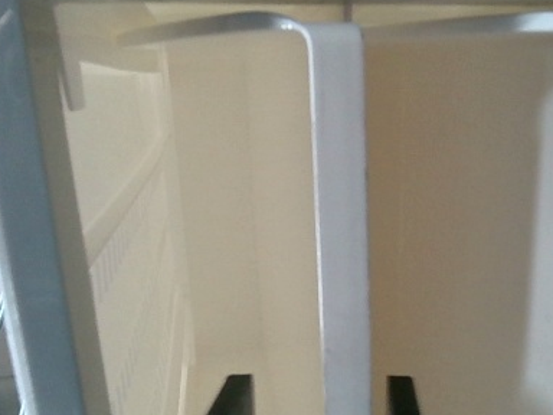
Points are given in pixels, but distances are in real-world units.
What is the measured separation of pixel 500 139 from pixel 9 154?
0.124 metres

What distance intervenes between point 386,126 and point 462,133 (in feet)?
0.076

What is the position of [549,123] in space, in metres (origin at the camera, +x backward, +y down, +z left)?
(-0.140, -0.023, -0.072)

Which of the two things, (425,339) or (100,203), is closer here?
(100,203)

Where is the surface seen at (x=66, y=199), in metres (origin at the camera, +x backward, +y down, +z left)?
(-0.122, -0.002, 0.043)

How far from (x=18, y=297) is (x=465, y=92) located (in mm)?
125

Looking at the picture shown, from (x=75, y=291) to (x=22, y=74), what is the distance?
4.5 cm

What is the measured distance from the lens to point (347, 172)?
0.119m

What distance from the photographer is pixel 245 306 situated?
503 mm

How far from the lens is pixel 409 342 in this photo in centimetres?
19.1

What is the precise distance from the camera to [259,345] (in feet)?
1.658

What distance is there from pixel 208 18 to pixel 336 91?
35mm

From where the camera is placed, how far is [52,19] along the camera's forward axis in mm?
116

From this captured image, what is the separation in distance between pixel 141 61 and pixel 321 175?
6.51 inches

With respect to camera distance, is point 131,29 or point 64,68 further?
point 131,29

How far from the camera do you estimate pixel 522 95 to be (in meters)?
0.147

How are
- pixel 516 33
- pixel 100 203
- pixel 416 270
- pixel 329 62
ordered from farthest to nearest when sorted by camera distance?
pixel 416 270 > pixel 100 203 > pixel 516 33 > pixel 329 62

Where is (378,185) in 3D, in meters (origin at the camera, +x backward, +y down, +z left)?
(-0.174, -0.007, -0.032)

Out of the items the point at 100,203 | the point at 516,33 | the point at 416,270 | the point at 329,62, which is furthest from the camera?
the point at 416,270

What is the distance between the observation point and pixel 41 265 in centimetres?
11.8

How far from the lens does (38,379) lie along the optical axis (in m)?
0.123

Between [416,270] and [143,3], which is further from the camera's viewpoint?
[416,270]

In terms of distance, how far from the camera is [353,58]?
0.375 feet
